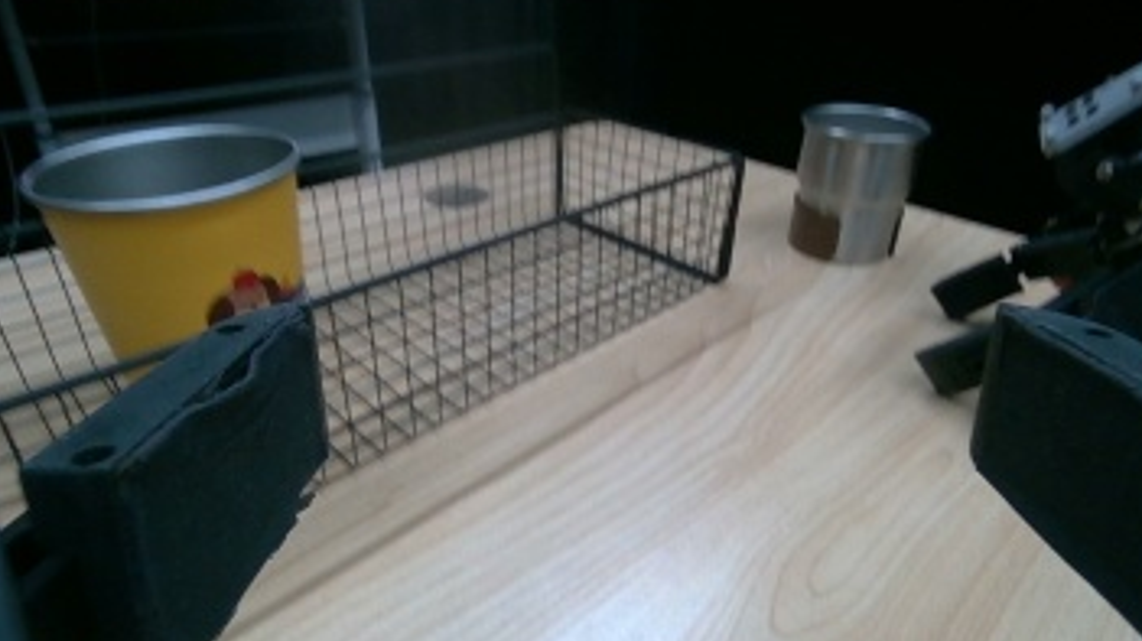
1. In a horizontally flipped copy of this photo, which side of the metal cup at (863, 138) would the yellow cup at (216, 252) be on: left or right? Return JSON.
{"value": "right"}
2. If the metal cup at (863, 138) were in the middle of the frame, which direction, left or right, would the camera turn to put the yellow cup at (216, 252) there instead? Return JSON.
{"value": "left"}
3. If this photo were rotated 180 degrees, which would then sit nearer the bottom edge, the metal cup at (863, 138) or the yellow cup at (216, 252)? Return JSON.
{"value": "the metal cup"}
